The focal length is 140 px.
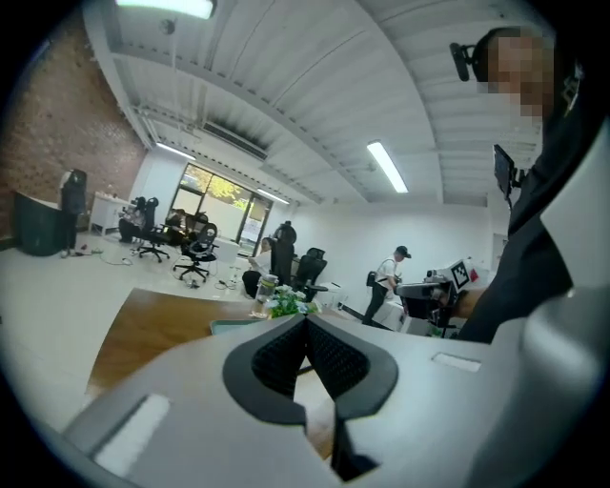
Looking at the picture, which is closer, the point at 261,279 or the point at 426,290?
the point at 426,290

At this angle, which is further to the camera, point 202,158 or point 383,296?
point 202,158

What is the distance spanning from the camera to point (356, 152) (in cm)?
220.5

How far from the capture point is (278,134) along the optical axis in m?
2.310

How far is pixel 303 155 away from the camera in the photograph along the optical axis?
9.180 ft

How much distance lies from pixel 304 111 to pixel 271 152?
60.38 inches

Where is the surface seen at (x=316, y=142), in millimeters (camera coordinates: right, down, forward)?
(212, -1798, 2244)

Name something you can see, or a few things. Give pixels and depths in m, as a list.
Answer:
- flower (284, 304): 0.391 m

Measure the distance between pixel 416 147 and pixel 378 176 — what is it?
1090 mm

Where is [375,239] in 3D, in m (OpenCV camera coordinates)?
(1.625, -0.084, 3.136)

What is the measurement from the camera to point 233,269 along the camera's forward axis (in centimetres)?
343.4

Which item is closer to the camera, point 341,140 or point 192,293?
point 192,293

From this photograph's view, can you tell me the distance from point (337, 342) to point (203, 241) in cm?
300.4

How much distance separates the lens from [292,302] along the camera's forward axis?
0.401 meters

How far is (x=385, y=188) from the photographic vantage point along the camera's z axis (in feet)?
9.534

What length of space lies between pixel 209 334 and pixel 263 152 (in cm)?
323.3

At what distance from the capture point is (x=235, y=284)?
258.0cm

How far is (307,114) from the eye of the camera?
170.5 centimetres
